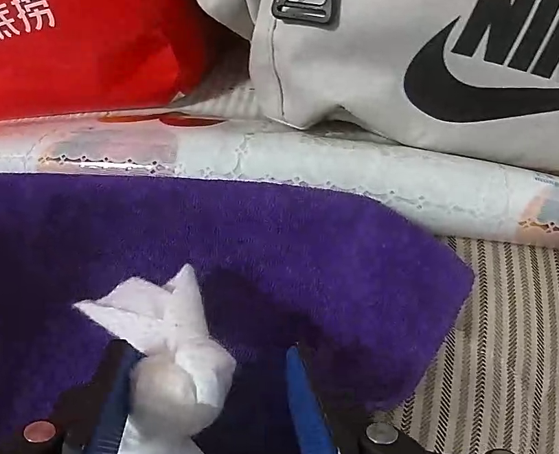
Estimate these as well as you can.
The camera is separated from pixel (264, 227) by 175mm.
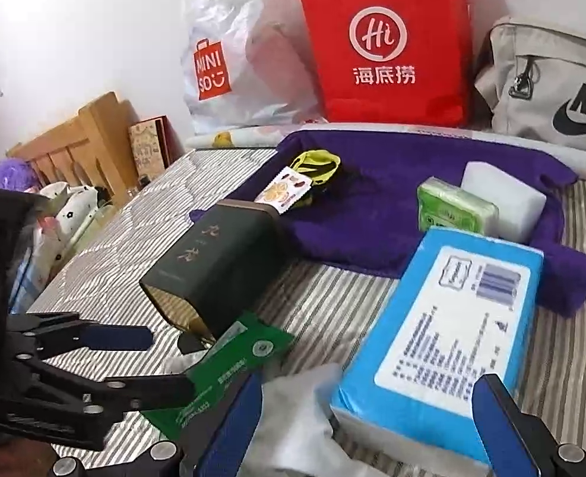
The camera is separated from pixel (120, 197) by 1106mm.
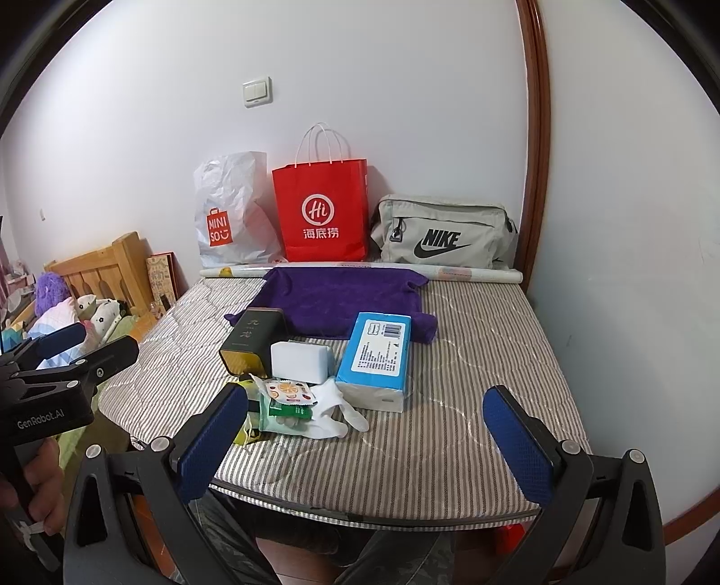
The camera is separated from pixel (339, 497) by 270mm.
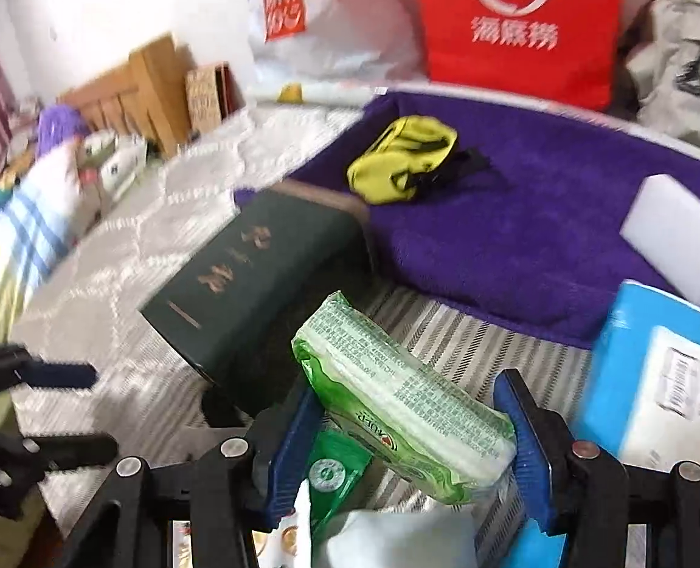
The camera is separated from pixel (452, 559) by 103mm.
